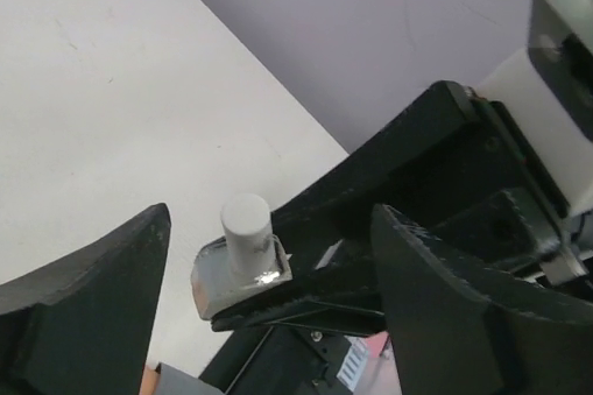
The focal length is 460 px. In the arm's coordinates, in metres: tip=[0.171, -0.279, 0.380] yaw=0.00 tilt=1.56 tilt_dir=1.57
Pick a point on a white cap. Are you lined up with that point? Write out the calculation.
White cap: pixel (245, 213)
Going straight down, the gripper lands at: (223, 255)
Gap right in the image ~ -0.009 m (measured in the arm's xy plane; from this camera angle, the point appears right of the landing spot)
Gap up in the image ~ -0.002 m
Image right, in the arm's axes = (cos(yaw), sin(yaw)) = (cos(0.00), sin(0.00)) = (1.000, 0.000)
Image up, in the arm's axes = (-sin(yaw), cos(yaw)) = (0.000, 1.000)
Move = gap right * image right + gap up * image up = -0.009 * (1.000, 0.000) + (-0.002) * (0.000, 1.000) = (-0.009, -0.002) m
Goal = tip + move = (0.171, -0.279) + (-0.009, -0.002) = (0.162, -0.281) m
Distance to move = sqrt((-0.009)**2 + (-0.002)**2) = 0.009 m
Lined up (within 0.02 m)? 0.009 < 0.02, so yes
